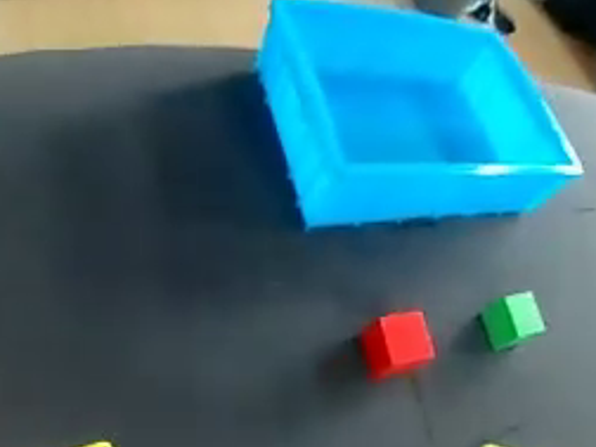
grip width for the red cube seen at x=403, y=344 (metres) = 0.045
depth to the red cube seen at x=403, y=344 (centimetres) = 27.9
